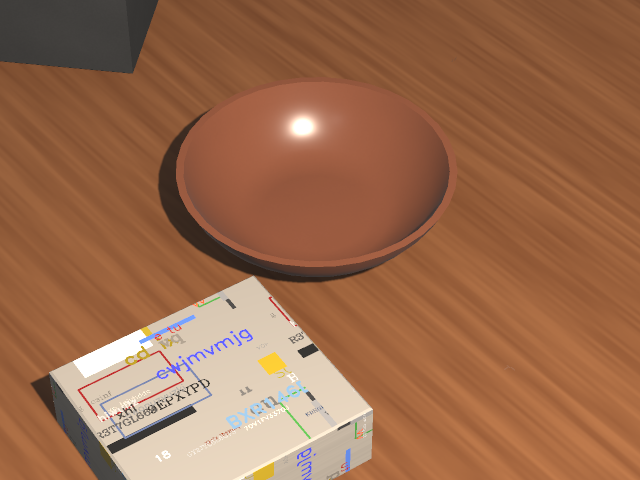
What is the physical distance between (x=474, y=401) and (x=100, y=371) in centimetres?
13.5

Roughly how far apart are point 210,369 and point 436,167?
140 millimetres

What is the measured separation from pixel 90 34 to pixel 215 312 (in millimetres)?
182

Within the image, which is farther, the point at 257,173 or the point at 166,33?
the point at 166,33

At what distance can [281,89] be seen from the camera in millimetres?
688

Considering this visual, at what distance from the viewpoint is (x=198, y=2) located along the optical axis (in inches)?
30.51

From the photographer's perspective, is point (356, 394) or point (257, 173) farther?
point (257, 173)

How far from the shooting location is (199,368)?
22.78 inches

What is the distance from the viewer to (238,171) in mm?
679

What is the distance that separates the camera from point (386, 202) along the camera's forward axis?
67.4cm

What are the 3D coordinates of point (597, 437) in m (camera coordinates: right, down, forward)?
(0.099, 0.070, 0.594)

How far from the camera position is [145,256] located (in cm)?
65.8

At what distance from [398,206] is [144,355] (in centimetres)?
13.7

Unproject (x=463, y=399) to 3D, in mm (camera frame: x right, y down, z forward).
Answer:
(52, 58, 606)

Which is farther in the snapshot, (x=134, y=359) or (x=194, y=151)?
(x=194, y=151)

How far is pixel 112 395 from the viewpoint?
0.570 meters

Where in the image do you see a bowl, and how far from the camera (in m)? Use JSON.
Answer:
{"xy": [316, 175], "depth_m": 0.685}

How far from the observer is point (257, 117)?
27.04 inches
